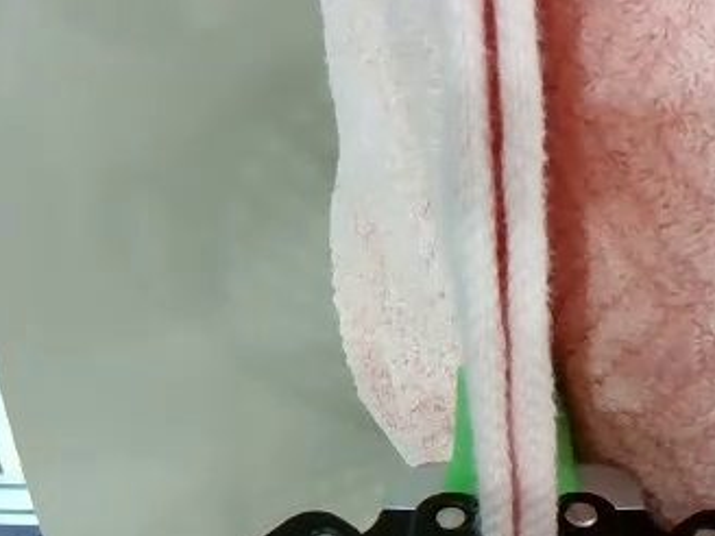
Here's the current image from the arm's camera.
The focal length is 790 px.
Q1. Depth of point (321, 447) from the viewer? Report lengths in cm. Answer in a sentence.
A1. Measured from the camera, point (321, 447) is 54.8 cm away.

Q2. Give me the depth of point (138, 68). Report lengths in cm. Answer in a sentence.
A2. Looking through the camera, point (138, 68) is about 45.8 cm away.

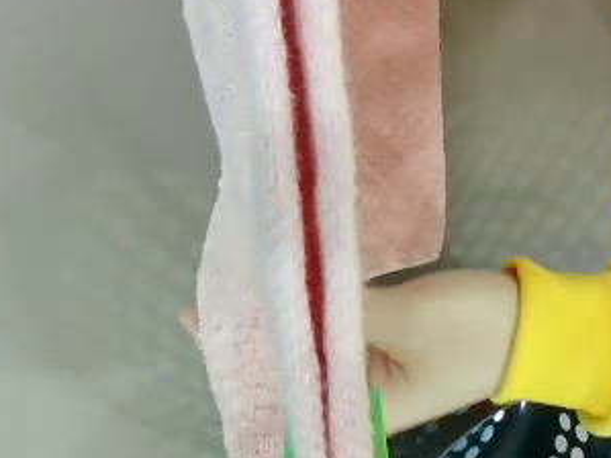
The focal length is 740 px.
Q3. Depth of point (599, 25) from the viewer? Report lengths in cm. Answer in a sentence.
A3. Measured from the camera, point (599, 25) is 51.8 cm away.

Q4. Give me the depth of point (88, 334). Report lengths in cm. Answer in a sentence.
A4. Looking through the camera, point (88, 334) is about 48.9 cm away.

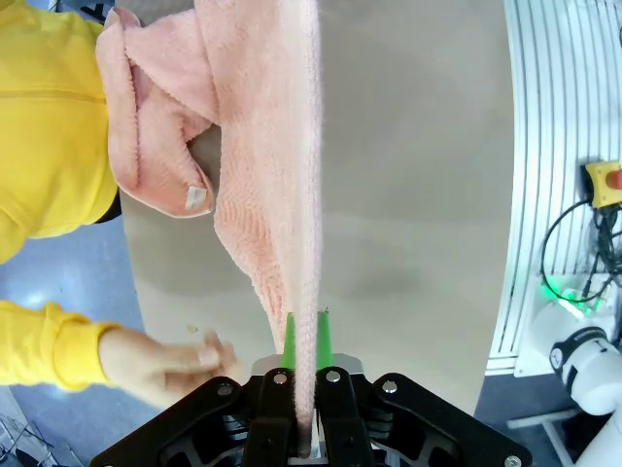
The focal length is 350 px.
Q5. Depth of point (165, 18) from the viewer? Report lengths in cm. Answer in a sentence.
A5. Measured from the camera, point (165, 18) is 40.2 cm away.

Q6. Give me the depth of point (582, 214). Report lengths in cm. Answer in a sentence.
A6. Looking through the camera, point (582, 214) is about 55.2 cm away.

